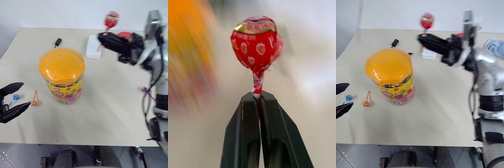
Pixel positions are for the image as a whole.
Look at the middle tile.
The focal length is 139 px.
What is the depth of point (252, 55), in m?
0.08
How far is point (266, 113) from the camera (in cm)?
7.0
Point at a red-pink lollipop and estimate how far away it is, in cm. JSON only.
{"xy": [256, 42], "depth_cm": 7.4}
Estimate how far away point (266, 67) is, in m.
0.08
